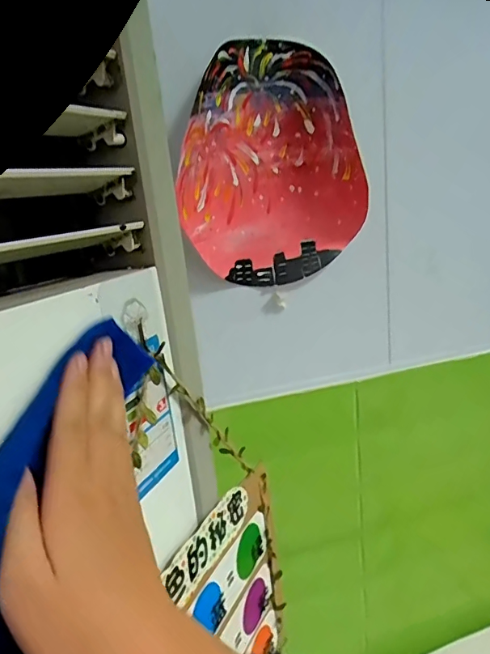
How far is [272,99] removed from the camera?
2.050 feet

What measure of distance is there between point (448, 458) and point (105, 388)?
100.3 cm

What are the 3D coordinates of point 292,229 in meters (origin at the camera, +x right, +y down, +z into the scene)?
(0.068, -0.140, 0.679)

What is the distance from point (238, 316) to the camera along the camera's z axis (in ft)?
2.34

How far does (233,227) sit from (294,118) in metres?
0.17

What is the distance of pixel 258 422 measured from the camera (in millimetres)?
768

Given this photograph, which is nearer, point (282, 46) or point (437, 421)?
point (282, 46)

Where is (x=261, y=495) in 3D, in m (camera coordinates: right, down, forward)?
(0.018, 0.179, 0.501)

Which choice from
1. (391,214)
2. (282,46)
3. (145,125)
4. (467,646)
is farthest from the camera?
(467,646)

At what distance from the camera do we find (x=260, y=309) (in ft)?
2.33

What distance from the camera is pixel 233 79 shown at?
1.942 feet

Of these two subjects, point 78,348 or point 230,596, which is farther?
point 230,596

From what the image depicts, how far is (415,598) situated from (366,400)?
487 millimetres

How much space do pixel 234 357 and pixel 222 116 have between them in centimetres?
34.3

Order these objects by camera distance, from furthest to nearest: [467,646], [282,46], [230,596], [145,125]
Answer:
[467,646] > [282,46] > [230,596] > [145,125]

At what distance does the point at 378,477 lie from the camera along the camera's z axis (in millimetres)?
1112

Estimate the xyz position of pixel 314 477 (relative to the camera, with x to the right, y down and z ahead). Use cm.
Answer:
(11.7, 25.2, 79.3)

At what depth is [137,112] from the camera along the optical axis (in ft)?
1.06

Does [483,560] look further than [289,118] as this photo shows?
Yes

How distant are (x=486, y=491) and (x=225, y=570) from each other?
87.9 cm

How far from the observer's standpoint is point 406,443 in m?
1.08

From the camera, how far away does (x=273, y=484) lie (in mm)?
792

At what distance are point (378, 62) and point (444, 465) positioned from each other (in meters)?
0.85
